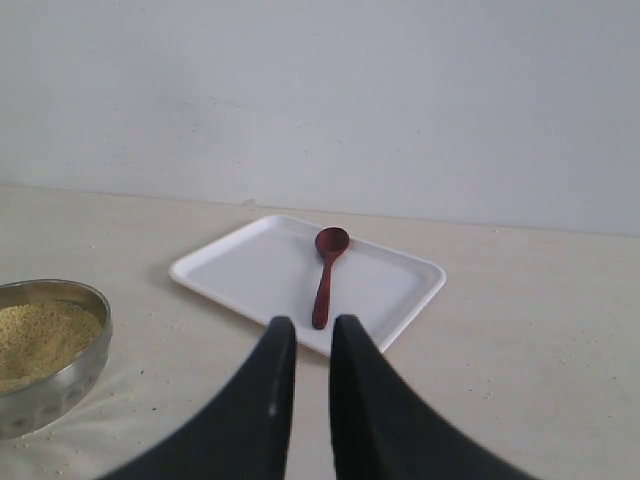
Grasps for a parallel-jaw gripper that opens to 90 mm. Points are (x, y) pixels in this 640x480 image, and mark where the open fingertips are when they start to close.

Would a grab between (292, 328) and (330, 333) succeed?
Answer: No

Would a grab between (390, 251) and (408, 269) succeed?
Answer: No

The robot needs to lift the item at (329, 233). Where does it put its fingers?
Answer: [[311, 282], [339, 284]]

